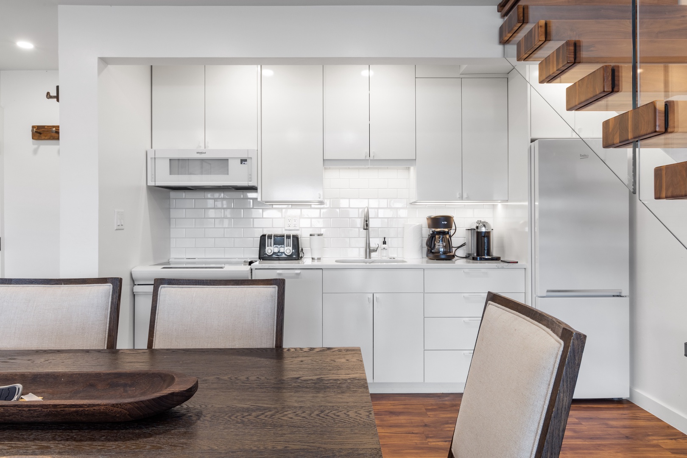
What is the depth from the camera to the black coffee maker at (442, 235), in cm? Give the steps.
Edges: (442, 215), (440, 260)
Physical size across the line of sight: about 34.2 cm
Size in the image = sqrt((442 - 440)^2 + (260 - 215)^2) = 45 px
Focal length: about 420 px
Distance = focal length * physical size / size in the image = 420 * 34.2 / 45 = 319.2 cm
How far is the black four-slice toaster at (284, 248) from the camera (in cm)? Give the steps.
Edges: (259, 247), (302, 248)
Physical size across the line of sight: about 33.5 cm
Size in the image = sqrt((302 - 259)^2 + (248 - 247)^2) = 43 px
Distance = focal length * physical size / size in the image = 420 * 33.5 / 43 = 327.2 cm
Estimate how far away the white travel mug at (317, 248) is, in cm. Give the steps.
Edges: (316, 233), (316, 260)
Physical size across the line of sight: about 21.2 cm
Size in the image = 260 - 233 = 27 px
Distance = focal length * physical size / size in the image = 420 * 21.2 / 27 = 329.8 cm
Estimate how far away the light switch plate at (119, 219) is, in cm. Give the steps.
Edges: (119, 209), (119, 229)
Physical size across the line of sight: about 12.3 cm
Size in the image = 229 - 209 = 20 px
Distance = focal length * physical size / size in the image = 420 * 12.3 / 20 = 258.3 cm
